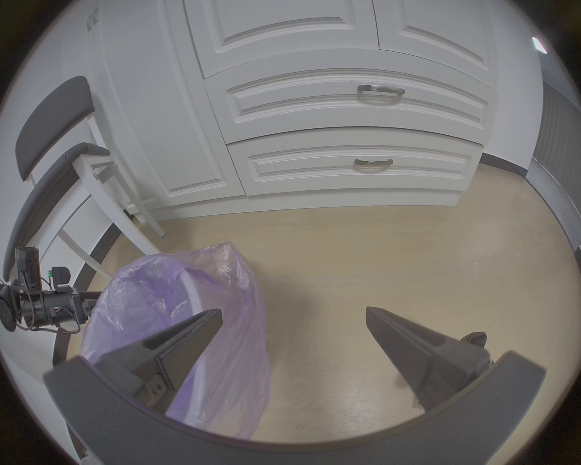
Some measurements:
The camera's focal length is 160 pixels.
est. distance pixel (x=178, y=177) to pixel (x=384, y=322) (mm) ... 655
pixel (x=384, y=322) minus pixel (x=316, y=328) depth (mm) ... -221
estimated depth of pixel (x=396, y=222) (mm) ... 440
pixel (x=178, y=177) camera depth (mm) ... 473
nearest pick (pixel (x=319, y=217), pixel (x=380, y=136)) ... pixel (x=380, y=136)
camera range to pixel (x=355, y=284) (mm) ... 342
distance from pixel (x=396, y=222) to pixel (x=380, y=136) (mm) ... 262
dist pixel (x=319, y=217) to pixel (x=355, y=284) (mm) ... 243
